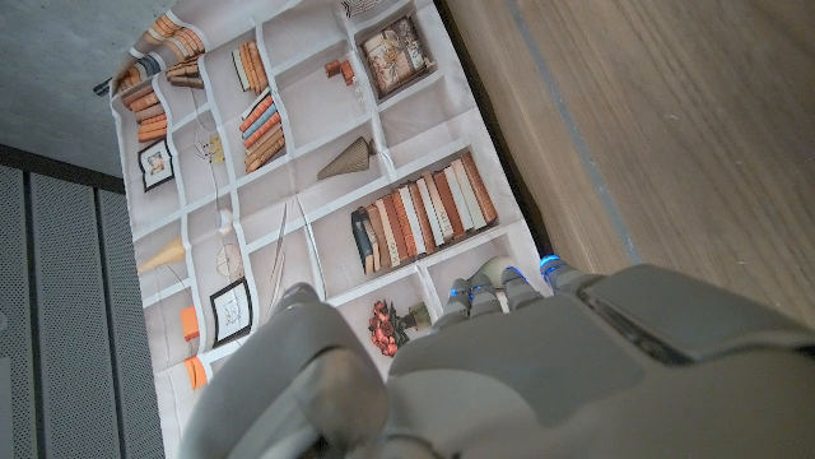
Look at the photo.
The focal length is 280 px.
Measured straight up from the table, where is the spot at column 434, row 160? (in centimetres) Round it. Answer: 13 cm
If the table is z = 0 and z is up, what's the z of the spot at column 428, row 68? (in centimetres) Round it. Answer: 8 cm
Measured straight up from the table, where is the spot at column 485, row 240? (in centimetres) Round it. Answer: 9 cm
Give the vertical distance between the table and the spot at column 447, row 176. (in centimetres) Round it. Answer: 12 cm
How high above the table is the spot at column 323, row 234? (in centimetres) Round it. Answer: 38 cm
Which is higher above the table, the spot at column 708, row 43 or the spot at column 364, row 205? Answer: The spot at column 364, row 205
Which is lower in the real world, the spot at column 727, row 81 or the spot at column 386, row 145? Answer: The spot at column 727, row 81
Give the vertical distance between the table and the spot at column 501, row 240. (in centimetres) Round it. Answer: 7 cm
